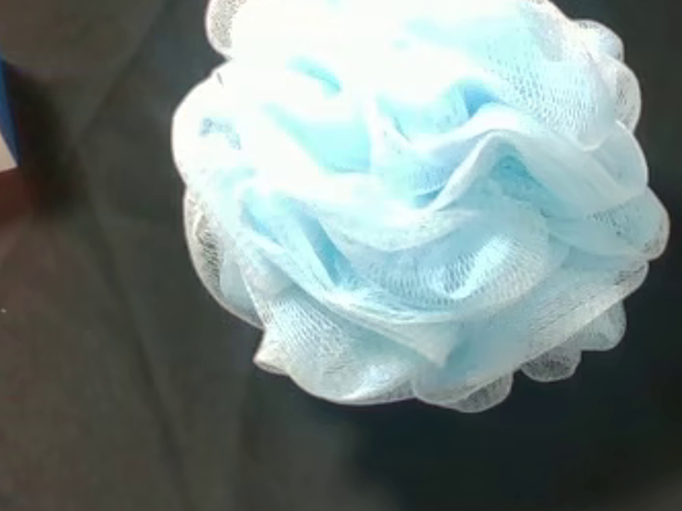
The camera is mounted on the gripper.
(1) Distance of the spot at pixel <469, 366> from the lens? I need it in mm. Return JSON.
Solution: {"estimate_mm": 347}
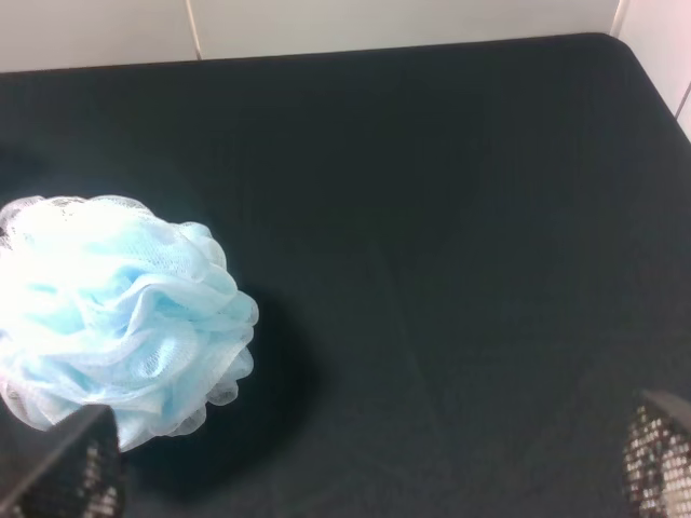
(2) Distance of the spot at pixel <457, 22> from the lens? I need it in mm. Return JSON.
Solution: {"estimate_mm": 695}
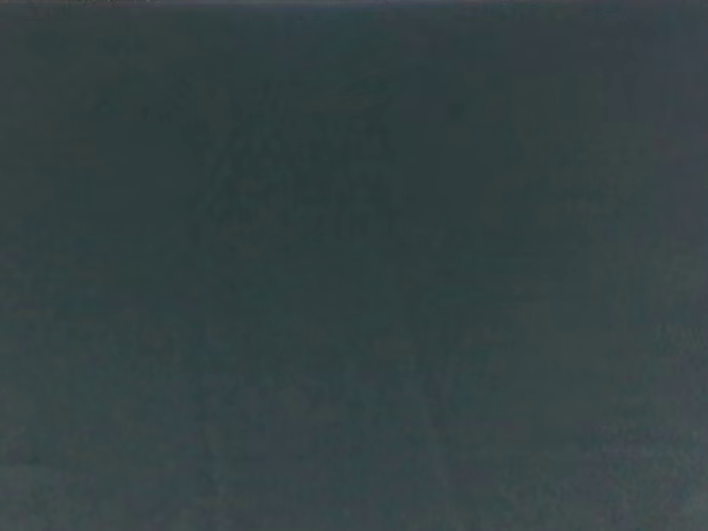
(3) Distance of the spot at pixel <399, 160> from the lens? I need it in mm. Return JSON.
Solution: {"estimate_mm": 574}
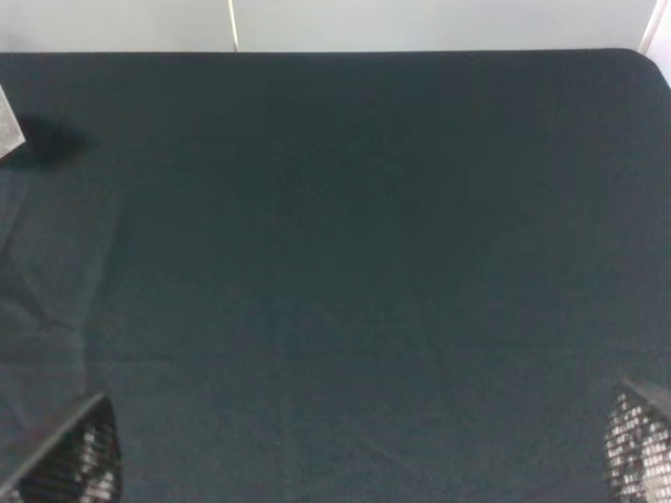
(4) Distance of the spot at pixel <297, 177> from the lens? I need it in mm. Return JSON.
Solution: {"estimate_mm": 550}
